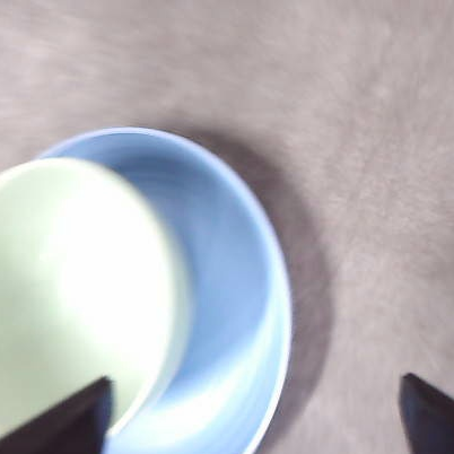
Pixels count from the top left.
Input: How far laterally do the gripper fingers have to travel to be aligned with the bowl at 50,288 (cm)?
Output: left: 11 cm
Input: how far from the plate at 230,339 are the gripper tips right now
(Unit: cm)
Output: 12 cm
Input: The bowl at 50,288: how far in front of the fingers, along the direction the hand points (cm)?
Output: 14 cm
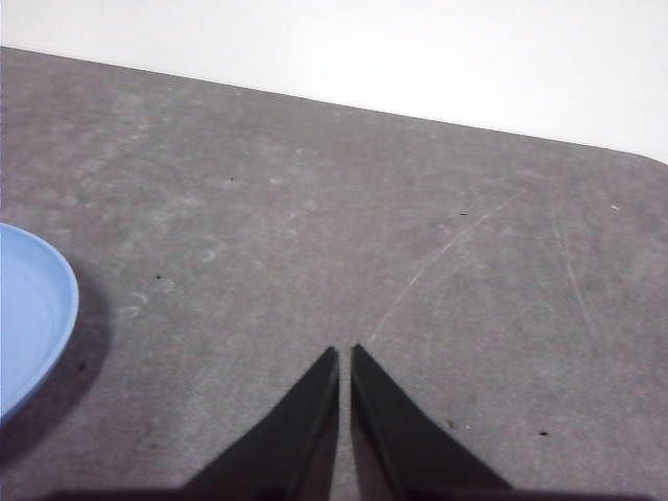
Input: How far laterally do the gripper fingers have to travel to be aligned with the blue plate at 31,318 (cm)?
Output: left: 17 cm
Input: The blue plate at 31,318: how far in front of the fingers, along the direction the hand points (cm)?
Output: 12 cm
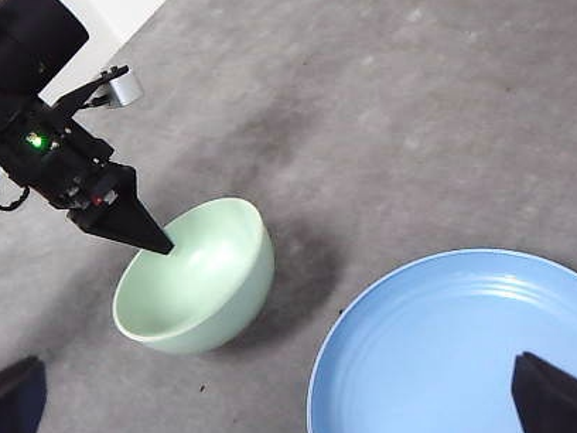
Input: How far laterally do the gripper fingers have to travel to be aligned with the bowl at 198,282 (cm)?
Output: left: 7 cm
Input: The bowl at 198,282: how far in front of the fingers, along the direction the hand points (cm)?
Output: 37 cm
